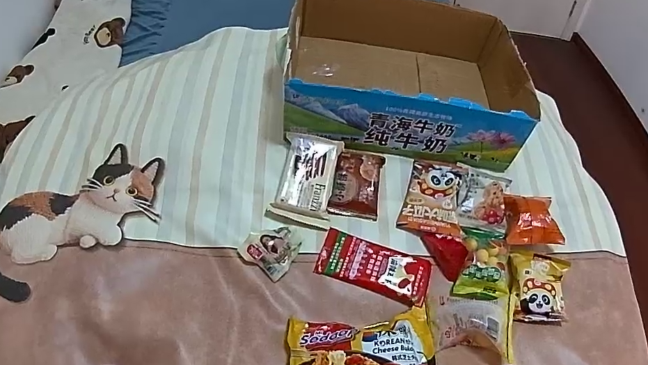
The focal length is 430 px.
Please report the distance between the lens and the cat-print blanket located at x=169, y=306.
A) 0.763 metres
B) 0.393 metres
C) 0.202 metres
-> B
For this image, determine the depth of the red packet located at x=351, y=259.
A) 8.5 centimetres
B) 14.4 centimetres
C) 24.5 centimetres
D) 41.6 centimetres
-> D
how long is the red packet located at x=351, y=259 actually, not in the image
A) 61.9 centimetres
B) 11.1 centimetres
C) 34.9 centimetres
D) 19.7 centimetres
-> B
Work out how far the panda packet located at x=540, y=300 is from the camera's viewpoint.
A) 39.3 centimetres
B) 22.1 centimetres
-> A
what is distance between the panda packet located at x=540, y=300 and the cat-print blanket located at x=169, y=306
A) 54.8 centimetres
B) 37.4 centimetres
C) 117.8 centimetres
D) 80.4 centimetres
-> B
